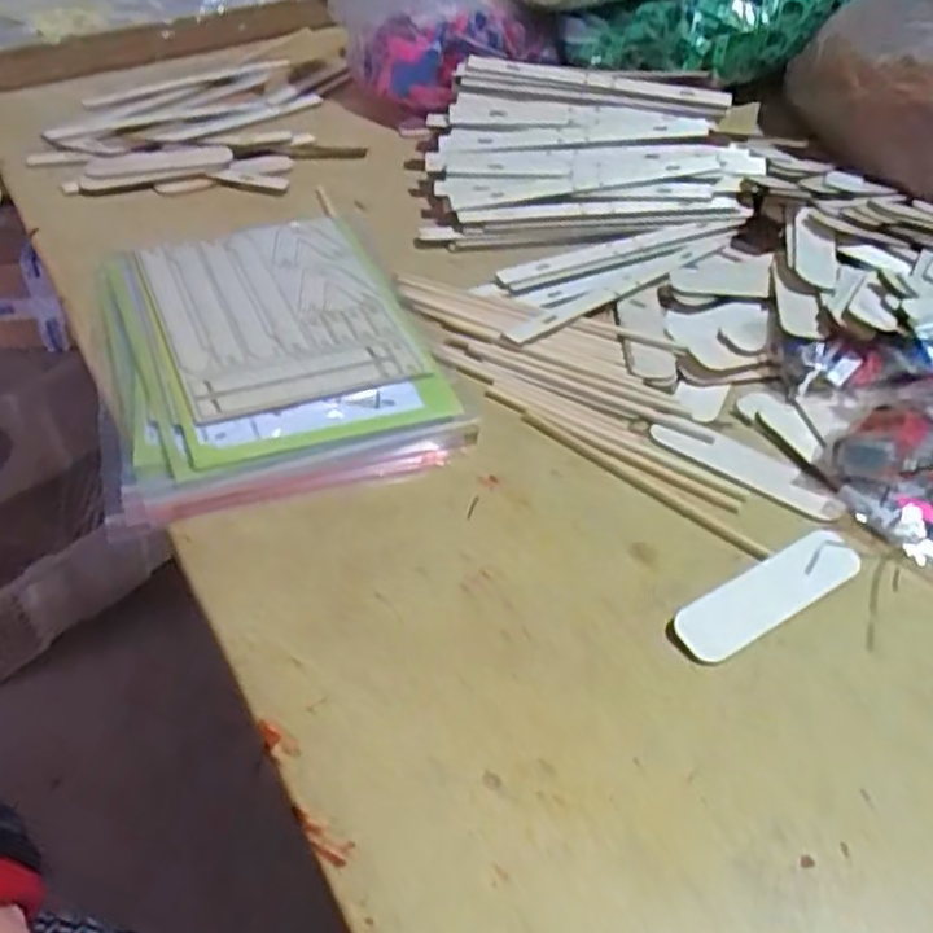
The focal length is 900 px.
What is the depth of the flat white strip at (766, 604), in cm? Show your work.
Edge pixels: (683, 648), (848, 545)
True span ≈ 8.7 cm
Apparent span = sqrt((848 - 683)^2 + (648 - 545)^2) = 195 px
Distance from the camera = focal length * true span / apparent span = 900 * 8.7 / 195 = 40.2 cm
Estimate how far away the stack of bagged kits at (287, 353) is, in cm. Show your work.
Edge pixels: (106, 496), (478, 419)
True span ≈ 21.8 cm
Apparent span = sqrt((478 - 106)^2 + (496 - 419)^2) = 380 px
Distance from the camera = focal length * true span / apparent span = 900 * 21.8 / 380 = 51.6 cm
